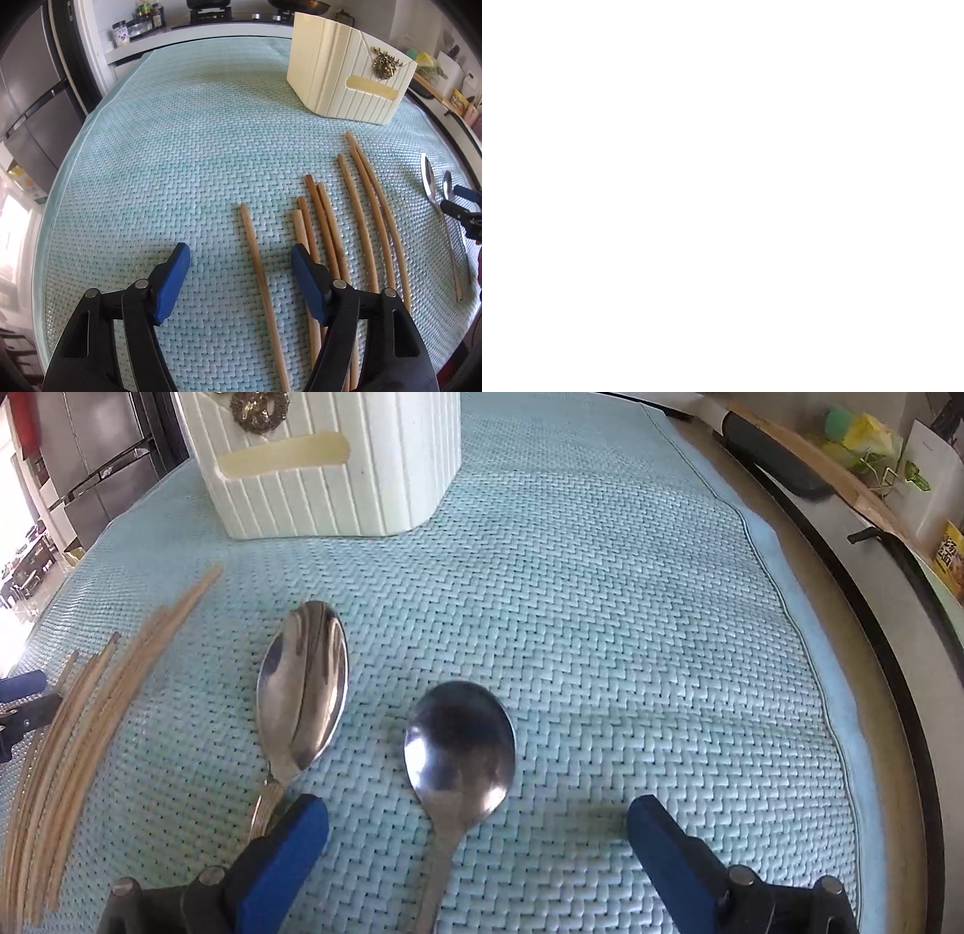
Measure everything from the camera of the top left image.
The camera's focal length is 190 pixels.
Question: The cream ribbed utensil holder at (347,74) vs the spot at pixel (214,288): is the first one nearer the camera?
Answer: No.

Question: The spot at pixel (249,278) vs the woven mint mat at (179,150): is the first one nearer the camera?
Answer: Yes.

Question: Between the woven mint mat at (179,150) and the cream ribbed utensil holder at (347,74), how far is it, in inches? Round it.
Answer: Approx. 8in.

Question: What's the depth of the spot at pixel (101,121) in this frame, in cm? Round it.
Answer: Approx. 21cm.

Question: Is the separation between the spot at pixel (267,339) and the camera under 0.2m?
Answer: Yes.

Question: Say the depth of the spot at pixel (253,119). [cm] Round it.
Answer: Approx. 19cm.

